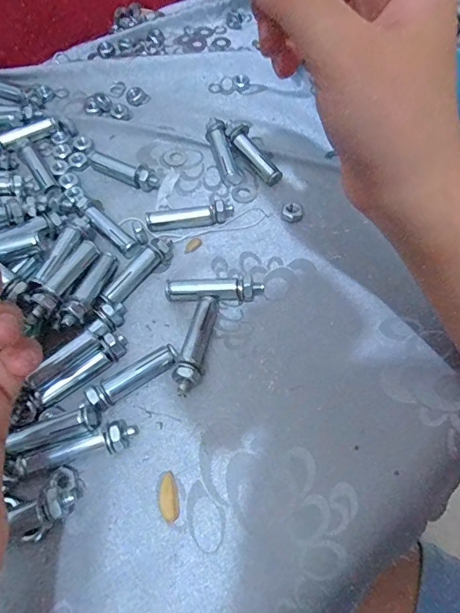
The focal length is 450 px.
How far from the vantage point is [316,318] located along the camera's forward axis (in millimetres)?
259

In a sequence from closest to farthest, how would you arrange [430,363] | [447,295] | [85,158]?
[447,295]
[430,363]
[85,158]

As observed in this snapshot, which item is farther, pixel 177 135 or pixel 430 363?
pixel 177 135

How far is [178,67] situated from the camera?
36.5 cm

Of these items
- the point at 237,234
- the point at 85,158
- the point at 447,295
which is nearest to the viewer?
the point at 447,295

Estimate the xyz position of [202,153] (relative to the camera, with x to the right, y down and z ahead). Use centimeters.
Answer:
(-2.0, -11.0, 32.4)

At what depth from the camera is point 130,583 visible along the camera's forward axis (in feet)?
0.653

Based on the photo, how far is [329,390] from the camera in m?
0.239

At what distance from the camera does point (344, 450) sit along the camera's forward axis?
8.80 inches

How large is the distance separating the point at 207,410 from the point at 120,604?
3.61 inches

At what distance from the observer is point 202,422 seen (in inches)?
9.10

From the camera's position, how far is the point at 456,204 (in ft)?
0.562

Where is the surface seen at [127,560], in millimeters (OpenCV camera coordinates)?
(-46, 115, 203)

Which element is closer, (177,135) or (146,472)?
(146,472)

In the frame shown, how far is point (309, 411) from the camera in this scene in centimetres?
23.3

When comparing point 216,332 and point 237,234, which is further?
point 237,234

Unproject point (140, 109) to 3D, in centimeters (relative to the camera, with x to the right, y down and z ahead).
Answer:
(-6.9, -15.2, 34.8)

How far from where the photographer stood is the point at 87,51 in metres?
0.378

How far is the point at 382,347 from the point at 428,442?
0.054 m

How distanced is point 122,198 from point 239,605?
242 mm

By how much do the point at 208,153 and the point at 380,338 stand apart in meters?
0.177

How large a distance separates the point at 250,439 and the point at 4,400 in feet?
0.377

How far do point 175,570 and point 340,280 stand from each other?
0.175 metres
